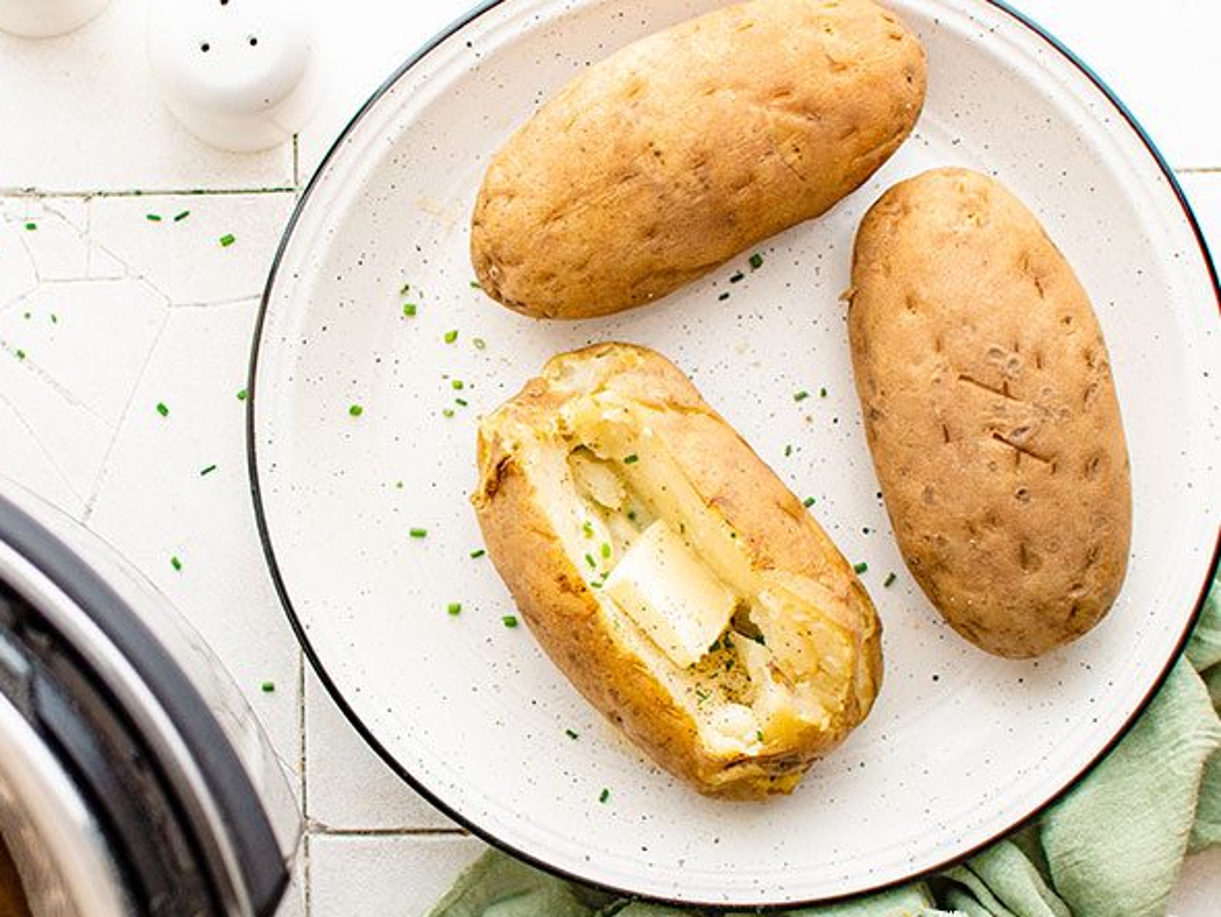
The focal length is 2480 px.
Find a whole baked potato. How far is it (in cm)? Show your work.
Location: (990, 412)
Edge pixels: (928, 172), (1048, 648)
Size in the image = √((1048 - 928)² + (648 - 172)²) = 491 px
Real size ≈ 12.7 cm
Depth = focal length × real size / size in the image = 2480 × 12.7 / 491 = 64.1 cm
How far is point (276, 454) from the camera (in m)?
0.677
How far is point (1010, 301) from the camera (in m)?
0.635
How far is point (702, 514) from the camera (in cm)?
64.0
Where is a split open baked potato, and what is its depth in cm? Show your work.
Location: (673, 572)
Edge pixels: (528, 386), (818, 754)
Size in the image = √((818 - 528)² + (754 - 386)²) = 469 px
Real size ≈ 12.1 cm
Depth = focal length × real size / size in the image = 2480 × 12.1 / 469 = 64.0 cm
